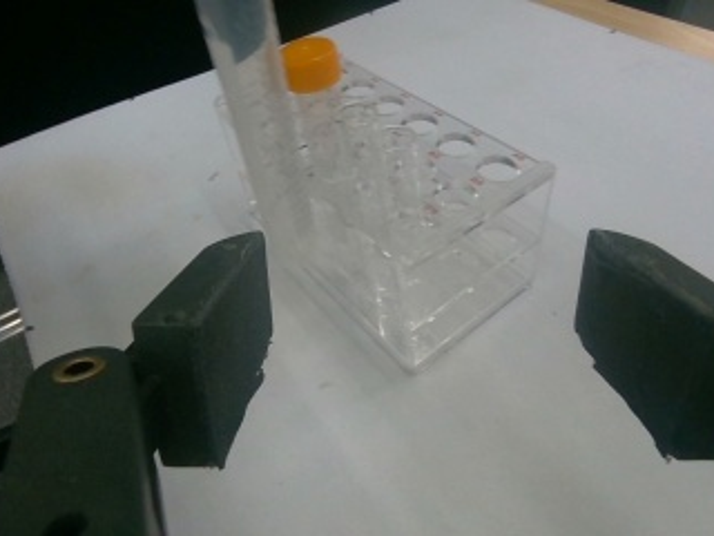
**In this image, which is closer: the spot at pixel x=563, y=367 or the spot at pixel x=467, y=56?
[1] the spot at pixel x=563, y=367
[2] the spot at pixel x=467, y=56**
1

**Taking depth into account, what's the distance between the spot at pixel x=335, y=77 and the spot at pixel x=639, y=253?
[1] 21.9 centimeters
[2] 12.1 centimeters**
2

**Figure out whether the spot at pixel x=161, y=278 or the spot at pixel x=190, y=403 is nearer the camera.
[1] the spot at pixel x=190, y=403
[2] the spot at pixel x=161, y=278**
1

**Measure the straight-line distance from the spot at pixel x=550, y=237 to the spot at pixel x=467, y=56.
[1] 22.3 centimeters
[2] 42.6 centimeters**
1

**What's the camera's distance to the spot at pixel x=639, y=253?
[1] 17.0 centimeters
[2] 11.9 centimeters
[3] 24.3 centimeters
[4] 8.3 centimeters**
4

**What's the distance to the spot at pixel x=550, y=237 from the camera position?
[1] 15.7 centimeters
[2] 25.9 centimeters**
2

